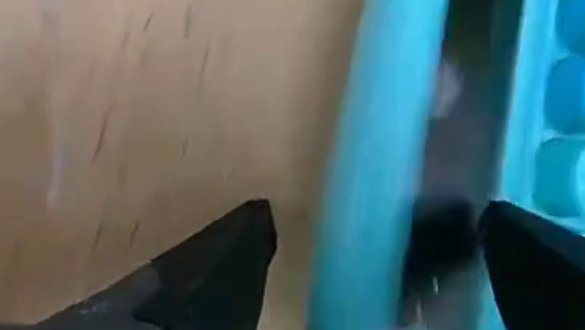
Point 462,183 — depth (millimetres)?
Roughly 102 millimetres from the viewpoint.
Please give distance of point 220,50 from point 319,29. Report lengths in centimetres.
Roughly 2.5 centimetres.
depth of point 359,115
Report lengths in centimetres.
It's roughly 9.5 centimetres from the lens.
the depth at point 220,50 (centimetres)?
Close to 11.2 centimetres.
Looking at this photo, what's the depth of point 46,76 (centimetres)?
9.9 centimetres.
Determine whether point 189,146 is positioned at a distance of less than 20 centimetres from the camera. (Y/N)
Y
